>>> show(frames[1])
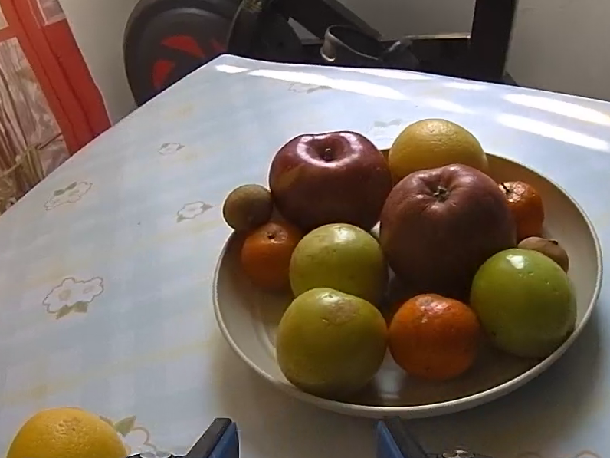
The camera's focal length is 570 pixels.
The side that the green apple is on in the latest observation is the right.
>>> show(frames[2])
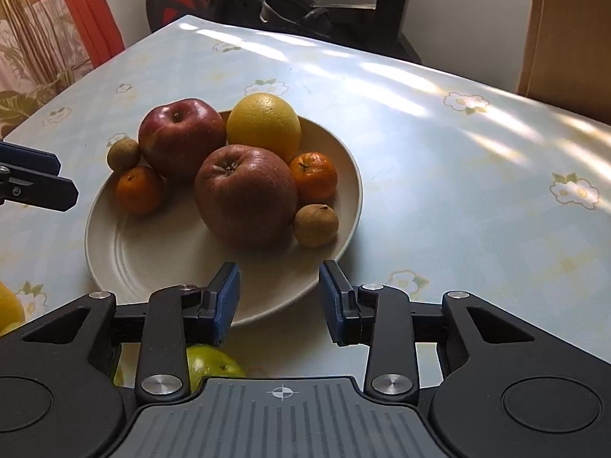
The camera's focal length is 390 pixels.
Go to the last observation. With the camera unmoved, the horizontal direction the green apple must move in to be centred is right.
